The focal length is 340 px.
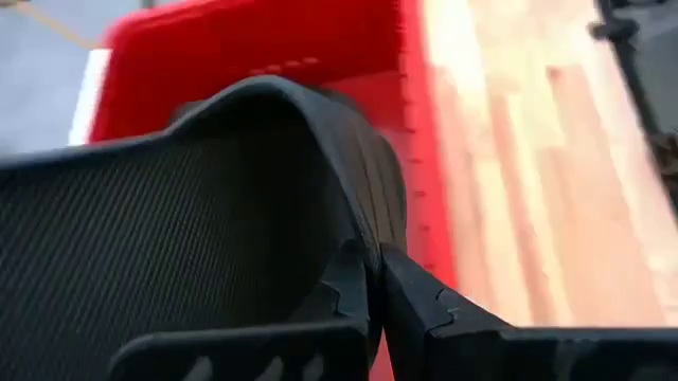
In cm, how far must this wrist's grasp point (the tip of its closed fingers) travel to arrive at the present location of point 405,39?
31.2

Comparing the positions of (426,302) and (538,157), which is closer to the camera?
(426,302)

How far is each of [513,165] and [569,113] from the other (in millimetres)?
114

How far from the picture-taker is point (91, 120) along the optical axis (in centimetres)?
43.3

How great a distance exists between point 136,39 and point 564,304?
0.678 meters

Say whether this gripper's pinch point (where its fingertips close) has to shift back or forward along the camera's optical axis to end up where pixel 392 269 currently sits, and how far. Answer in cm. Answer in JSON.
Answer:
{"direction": "back", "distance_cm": 2.6}

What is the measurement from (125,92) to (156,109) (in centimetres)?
5.8

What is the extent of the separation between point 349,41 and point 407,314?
0.496 meters

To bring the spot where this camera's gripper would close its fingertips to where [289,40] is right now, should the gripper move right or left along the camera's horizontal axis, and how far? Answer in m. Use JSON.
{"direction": "left", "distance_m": 0.085}

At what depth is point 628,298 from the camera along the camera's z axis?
414 millimetres

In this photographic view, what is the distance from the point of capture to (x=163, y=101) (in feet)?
1.825

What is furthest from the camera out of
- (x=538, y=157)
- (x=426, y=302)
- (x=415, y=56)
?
(x=538, y=157)

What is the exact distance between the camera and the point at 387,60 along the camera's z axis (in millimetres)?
537

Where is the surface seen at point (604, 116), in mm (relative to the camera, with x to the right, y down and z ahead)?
(376, -110, 485)

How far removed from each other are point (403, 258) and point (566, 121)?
0.525m

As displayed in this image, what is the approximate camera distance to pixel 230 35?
48.3cm

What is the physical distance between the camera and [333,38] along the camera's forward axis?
495 millimetres

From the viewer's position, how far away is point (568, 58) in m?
0.526

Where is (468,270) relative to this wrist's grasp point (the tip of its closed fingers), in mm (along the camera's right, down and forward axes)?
(164, 86, 359)

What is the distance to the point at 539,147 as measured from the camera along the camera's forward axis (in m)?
0.494

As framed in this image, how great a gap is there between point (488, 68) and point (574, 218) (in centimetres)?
26.8

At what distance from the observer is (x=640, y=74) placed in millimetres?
495

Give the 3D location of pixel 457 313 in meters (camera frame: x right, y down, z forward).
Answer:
(0.021, 0.022, 0.062)

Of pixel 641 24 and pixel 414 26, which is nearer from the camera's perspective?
pixel 414 26

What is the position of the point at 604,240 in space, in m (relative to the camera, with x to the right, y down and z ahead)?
(0.340, 0.061, 0.439)

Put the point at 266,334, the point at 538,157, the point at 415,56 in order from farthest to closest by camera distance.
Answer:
1. the point at 538,157
2. the point at 415,56
3. the point at 266,334
